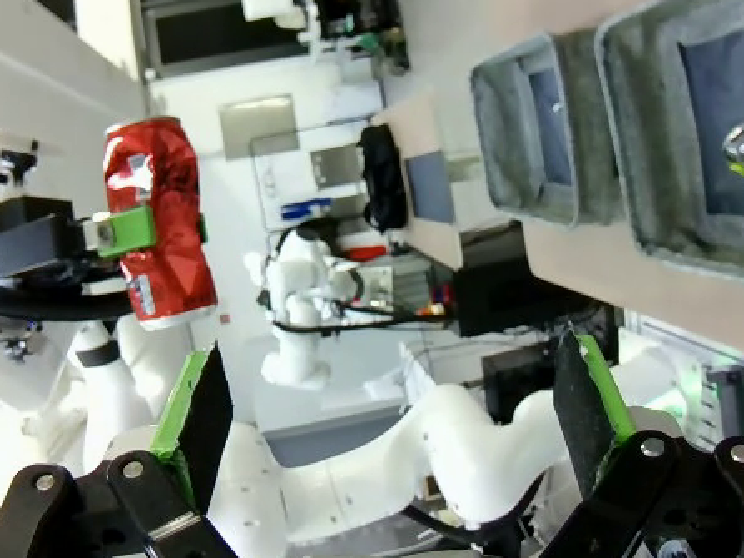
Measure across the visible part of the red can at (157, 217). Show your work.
True span: about 12.5 cm
Edge pixels: (143, 120), (173, 324)
Span in the image = sqrt((173 - 143)^2 + (324 - 120)^2) = 206 px
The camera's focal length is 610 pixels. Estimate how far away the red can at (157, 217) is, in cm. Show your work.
Depth = focal length * true span / span in the image = 610 * 12.5 / 206 = 37.0 cm
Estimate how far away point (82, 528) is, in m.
0.094
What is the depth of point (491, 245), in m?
1.954
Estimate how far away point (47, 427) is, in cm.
252.6
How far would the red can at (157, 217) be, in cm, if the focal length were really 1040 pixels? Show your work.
Depth = focal length * true span / span in the image = 1040 * 12.5 / 206 = 63.1 cm
